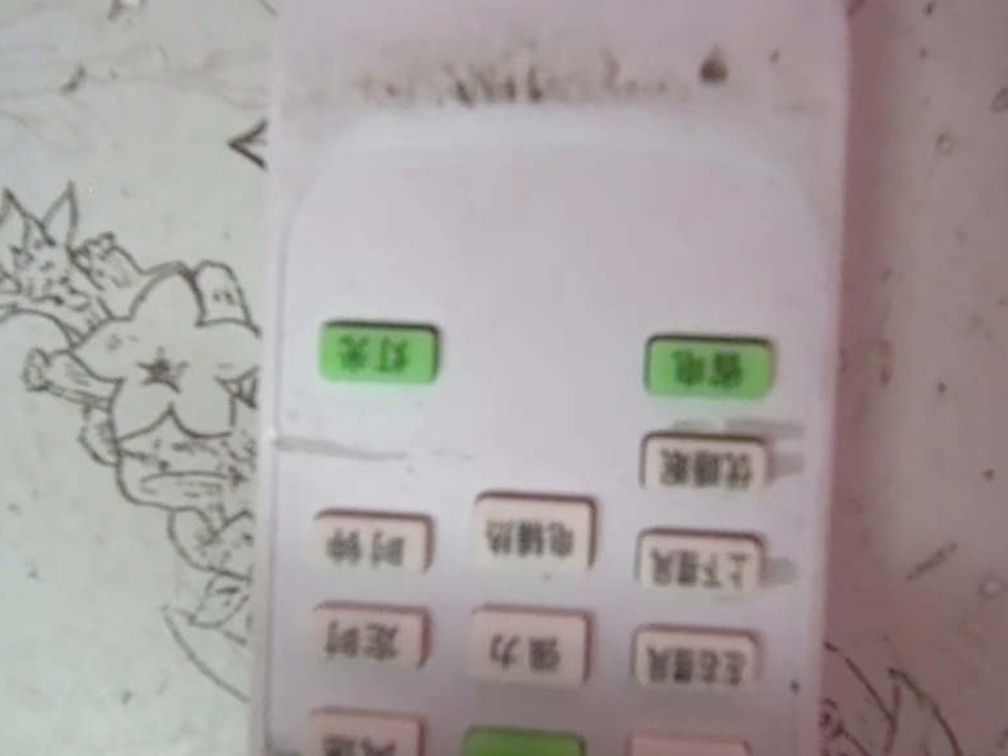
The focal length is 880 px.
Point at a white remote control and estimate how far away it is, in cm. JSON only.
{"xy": [560, 222], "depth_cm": 8.2}
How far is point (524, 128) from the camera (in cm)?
8.3
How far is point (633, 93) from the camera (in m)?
0.082
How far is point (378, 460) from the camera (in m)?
0.083
